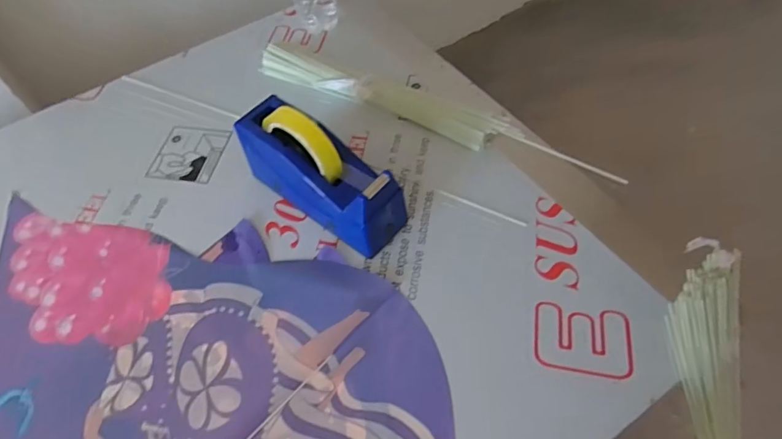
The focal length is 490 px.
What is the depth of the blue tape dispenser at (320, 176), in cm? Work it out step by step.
Edges: (242, 116), (399, 230)
Physical size ≈ 21.8 cm
Size in pixels = √((399 - 242)² + (230 - 116)²) = 194 px
Distance from the camera = focal length × physical size / size in pixels = 490 × 21.8 / 194 = 55.1 cm
